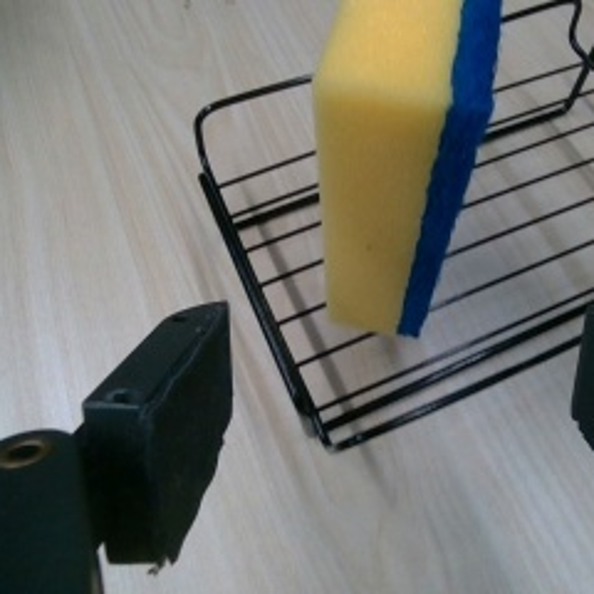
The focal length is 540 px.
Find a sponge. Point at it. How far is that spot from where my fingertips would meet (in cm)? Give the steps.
Where the fingertips would meet: pixel (393, 328), depth ≈ 11.2 cm
Sponge: pixel (404, 75), depth ≈ 10.3 cm
Forward = object depth − fingertip depth = 10.3 − 11.2 = -0.9 cm
Right of the fingertips ≈ 0.2 cm
Down from the fingertips ≈ -4.9 cm
Distance = √(forward² + right² + down²) = √((-0.9)² + 0.2² + (-4.9)²) = 5.0 cm
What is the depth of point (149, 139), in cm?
28.6
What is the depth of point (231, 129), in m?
0.289
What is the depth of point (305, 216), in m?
0.262
